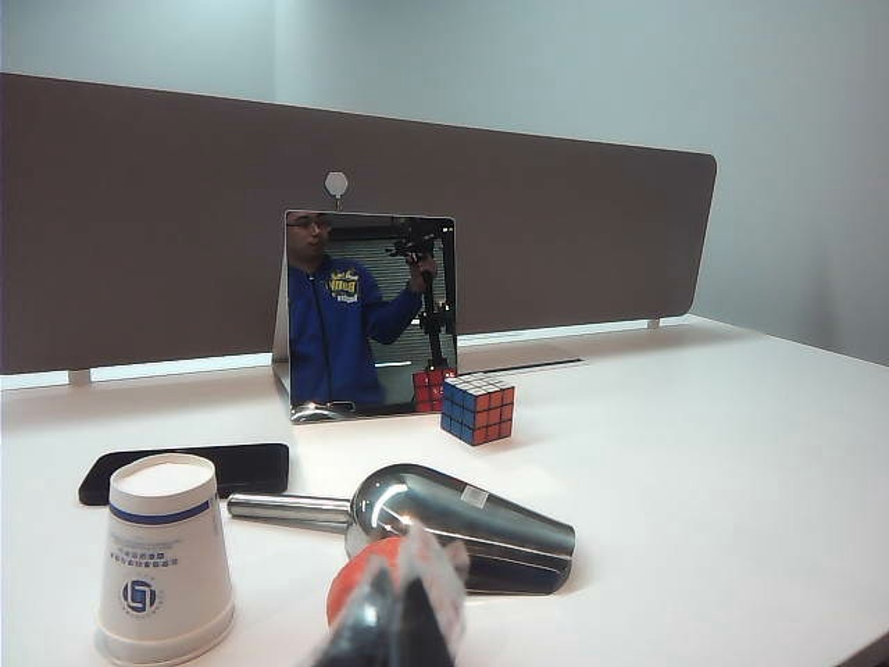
Q: To move the view from the cube at column 477, row 402 over to the black phone at column 252, row 468, should the camera pan left or right?
A: left
Q: If the cube at column 477, row 402 were shoved straight toward the black phone at column 252, row 468, which way would it slide in the camera's view, right or left?
A: left
